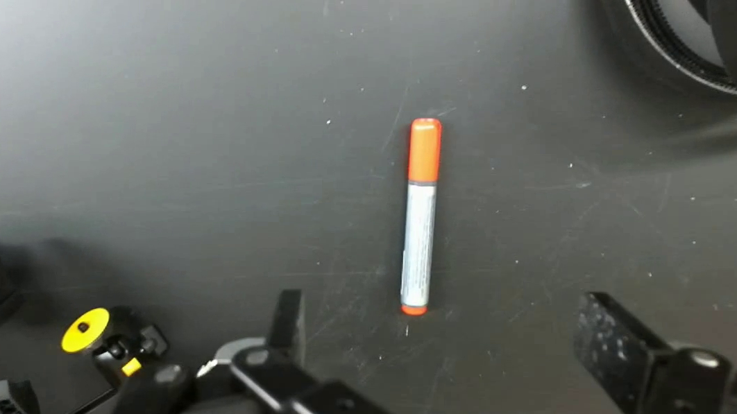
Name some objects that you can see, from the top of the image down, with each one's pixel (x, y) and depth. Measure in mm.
1. orange and white marker: [425, 148]; 307 mm
2. yellow round knob: [85, 331]; 327 mm

